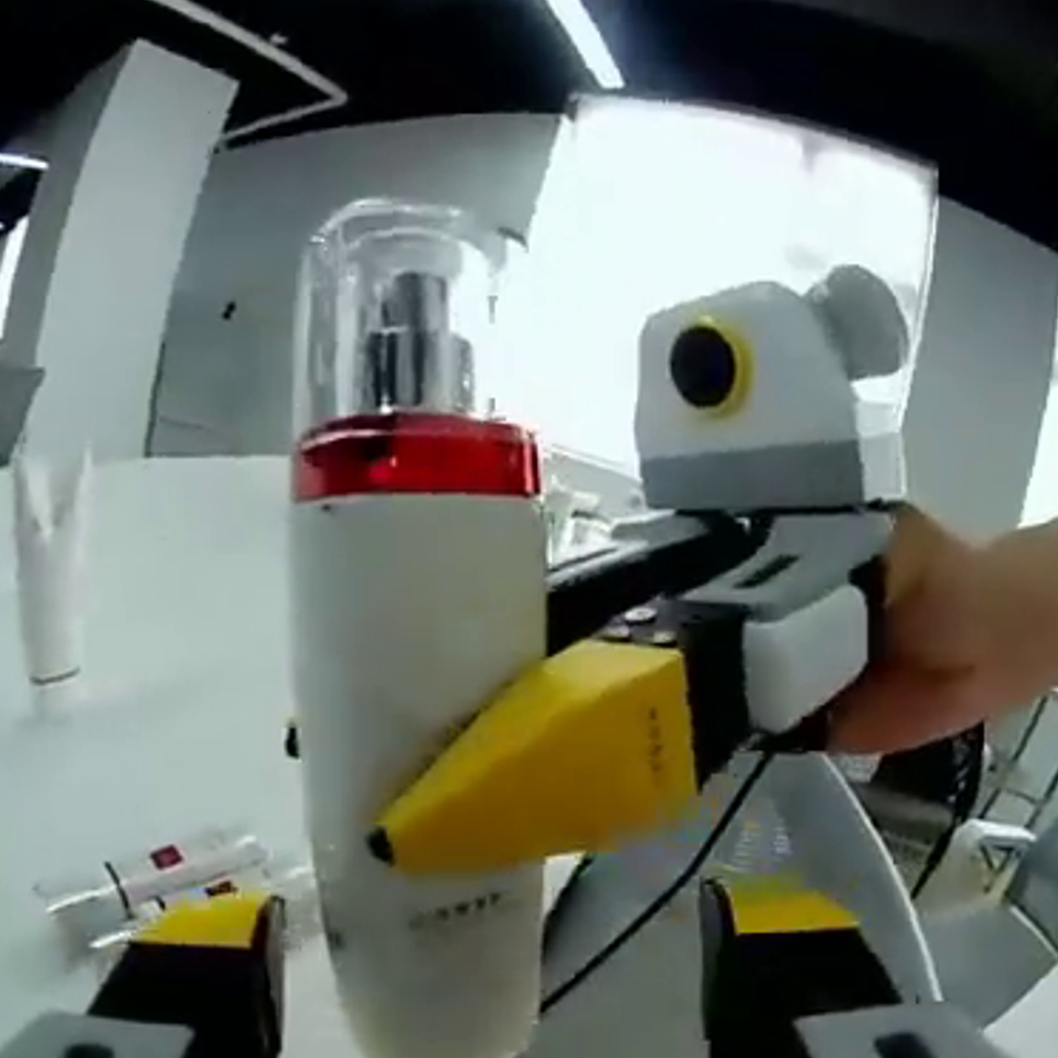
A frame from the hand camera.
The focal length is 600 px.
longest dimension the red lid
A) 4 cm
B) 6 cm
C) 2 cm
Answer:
A)
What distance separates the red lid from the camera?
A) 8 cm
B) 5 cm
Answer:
A)
